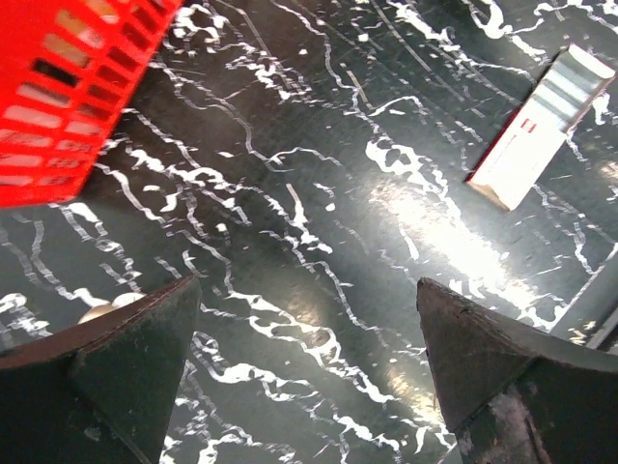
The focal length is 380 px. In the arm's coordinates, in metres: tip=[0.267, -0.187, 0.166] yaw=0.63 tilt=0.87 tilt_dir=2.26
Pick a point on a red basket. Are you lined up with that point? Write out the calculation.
Red basket: at (75, 55)
Spot straight below the gripper: (320, 259)
Gap right in the image ≈ -0.149 m
Gap up in the image ≈ 0.127 m
Image right, in the arm's axes = (cos(yaw), sin(yaw)) = (cos(0.63), sin(0.63)) = (0.808, 0.589)
Image up, in the arm's axes = (-sin(yaw), cos(yaw)) = (-0.589, 0.808)
Move = gap right × image right + gap up × image up = -0.149 × (0.808, 0.589) + 0.127 × (-0.589, 0.808) = (-0.195, 0.015) m
Target = tip + move = (0.267, -0.187) + (-0.195, 0.015) = (0.072, -0.172) m
Length of the move = √((-0.195)² + 0.015²) = 0.196 m
Lined up (within 0.02 m)? 0.196 ≥ 0.02, so no
